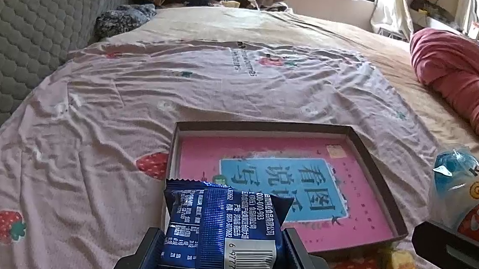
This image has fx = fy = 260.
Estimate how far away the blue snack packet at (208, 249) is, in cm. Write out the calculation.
Actual size ≈ 5.1 cm
Endpoints: (162, 249), (283, 251)
Size in the image = √((283 − 162)² + (251 − 249)²) = 121 px
Depth = focal length × actual size / size in the image = 260 × 5.1 / 121 = 11.0 cm
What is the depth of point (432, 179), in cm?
10.4
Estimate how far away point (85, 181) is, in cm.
34.2
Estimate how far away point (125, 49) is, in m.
0.690
